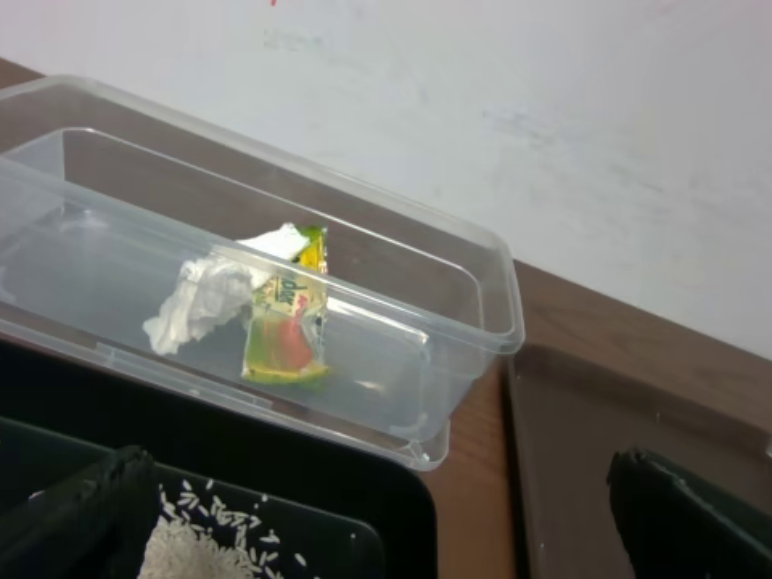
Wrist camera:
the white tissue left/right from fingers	8.4 cm left
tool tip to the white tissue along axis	16.7 cm
